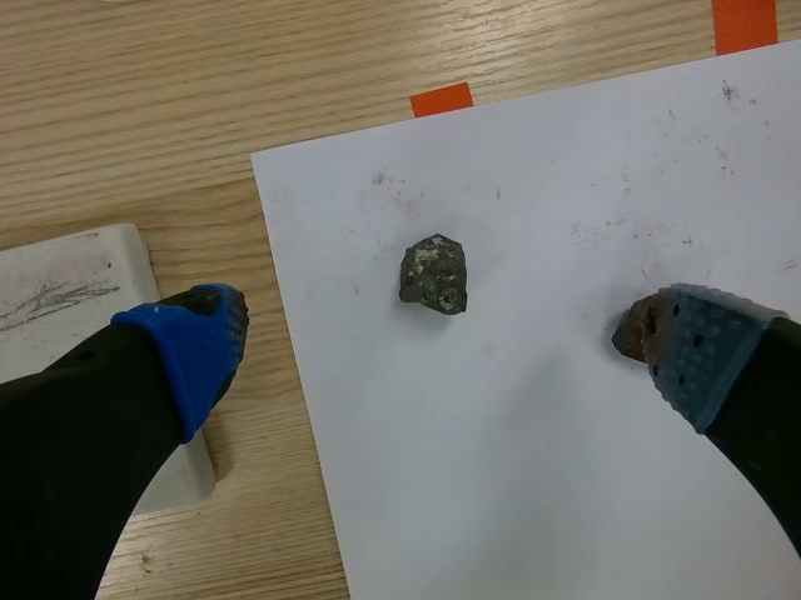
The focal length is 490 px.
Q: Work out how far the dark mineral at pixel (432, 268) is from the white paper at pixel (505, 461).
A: Approx. 78 millimetres.
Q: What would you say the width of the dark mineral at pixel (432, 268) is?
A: Approx. 22 millimetres.
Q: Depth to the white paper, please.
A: Approx. 181 millimetres.
